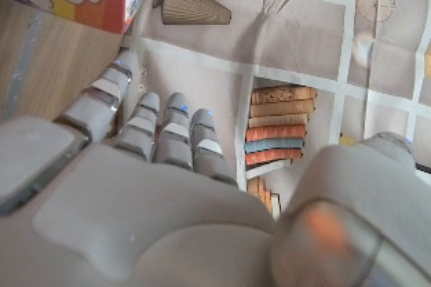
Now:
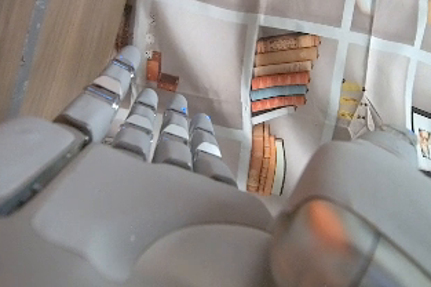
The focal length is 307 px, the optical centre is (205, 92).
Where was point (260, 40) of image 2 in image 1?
[255, 91]
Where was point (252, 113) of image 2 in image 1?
[247, 167]
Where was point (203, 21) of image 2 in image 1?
[196, 71]
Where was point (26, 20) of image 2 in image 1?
[1, 95]
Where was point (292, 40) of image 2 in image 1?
[288, 92]
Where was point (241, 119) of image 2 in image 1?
[235, 173]
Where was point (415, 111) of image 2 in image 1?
[415, 166]
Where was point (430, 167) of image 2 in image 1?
out of view
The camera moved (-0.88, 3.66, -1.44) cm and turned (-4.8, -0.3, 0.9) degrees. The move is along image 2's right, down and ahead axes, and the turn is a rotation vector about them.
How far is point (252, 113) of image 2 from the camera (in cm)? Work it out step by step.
In image 1: (247, 167)
Lens distortion: small, but non-square pixels can throw off triangulation
Depth ≈ 54.5 cm
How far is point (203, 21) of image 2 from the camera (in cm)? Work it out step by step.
In image 1: (196, 71)
Lens distortion: small, but non-square pixels can throw off triangulation
Depth ≈ 52.9 cm
